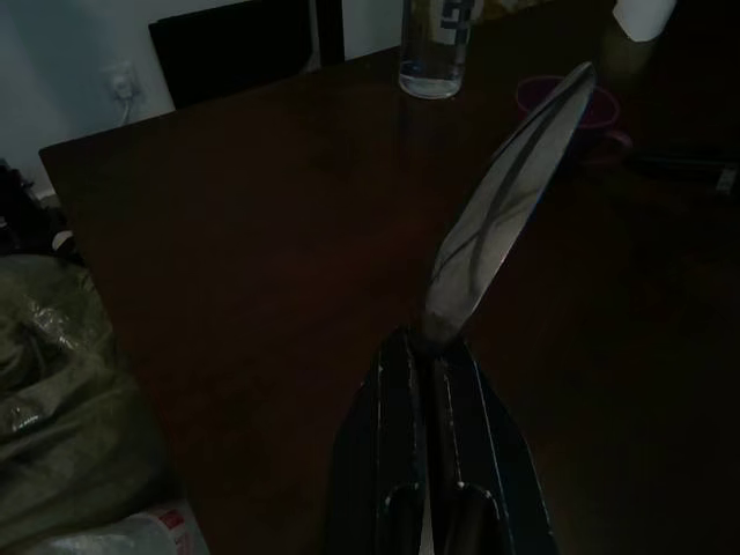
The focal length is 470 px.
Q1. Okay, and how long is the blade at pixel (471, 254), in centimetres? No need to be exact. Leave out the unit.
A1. 6

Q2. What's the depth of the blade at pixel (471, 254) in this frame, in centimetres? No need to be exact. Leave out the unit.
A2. 8

